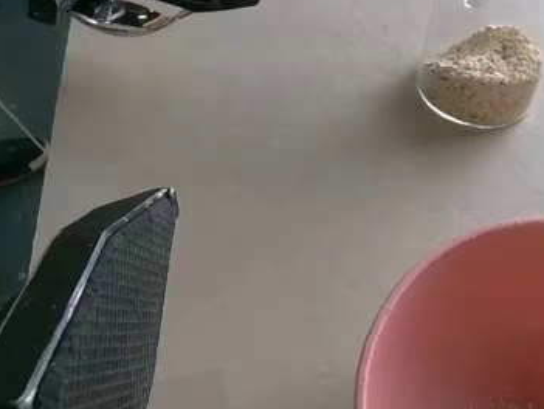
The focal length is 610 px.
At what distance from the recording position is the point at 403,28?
0.345 m

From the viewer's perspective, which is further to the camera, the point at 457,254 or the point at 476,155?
the point at 476,155

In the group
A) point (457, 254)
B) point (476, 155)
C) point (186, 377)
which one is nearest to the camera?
point (457, 254)

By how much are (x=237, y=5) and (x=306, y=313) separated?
15.7 centimetres

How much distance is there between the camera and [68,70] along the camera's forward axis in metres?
0.321

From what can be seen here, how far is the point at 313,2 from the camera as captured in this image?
0.361 metres

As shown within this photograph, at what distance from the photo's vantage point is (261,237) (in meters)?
0.259

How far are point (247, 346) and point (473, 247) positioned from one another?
0.322 feet

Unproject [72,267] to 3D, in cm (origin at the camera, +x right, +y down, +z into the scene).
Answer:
(-2.2, 0.7, 7.1)

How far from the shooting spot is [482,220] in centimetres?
26.2

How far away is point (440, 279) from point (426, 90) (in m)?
0.166

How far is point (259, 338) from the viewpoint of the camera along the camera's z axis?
0.230 m

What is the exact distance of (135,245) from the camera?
8.4 cm

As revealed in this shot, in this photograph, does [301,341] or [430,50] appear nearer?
[301,341]

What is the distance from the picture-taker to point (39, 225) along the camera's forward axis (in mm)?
265

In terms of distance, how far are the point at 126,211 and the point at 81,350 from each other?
2.4 cm

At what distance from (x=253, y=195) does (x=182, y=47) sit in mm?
108

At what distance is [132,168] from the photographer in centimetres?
28.3

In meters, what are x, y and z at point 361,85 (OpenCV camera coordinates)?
(0.047, -0.061, 0.316)

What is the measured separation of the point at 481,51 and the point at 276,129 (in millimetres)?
102

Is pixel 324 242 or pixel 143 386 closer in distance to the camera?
pixel 143 386

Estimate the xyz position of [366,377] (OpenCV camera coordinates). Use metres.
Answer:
(0.021, 0.039, 0.139)

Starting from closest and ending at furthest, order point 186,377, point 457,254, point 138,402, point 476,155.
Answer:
point 138,402, point 457,254, point 186,377, point 476,155
